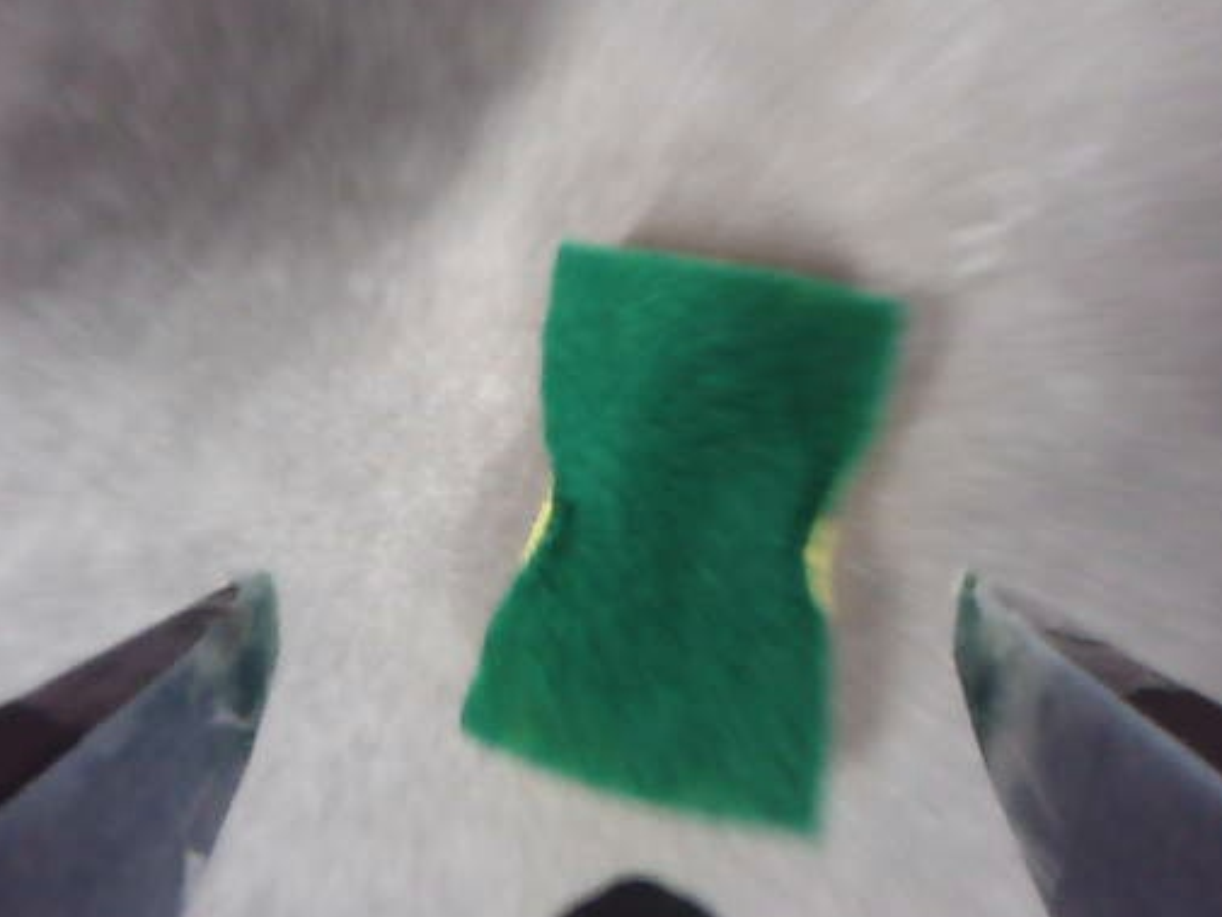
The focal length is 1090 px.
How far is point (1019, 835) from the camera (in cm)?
11.8
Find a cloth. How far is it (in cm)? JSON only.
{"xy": [686, 526], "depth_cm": 20.6}
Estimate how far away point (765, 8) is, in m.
0.250
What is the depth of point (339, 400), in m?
0.251
